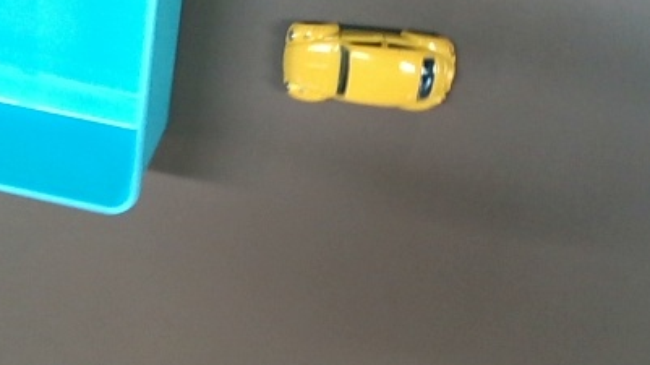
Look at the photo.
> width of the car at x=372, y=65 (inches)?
1.8 inches
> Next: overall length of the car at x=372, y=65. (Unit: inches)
4.2 inches
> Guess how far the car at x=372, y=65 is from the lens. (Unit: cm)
37.1 centimetres
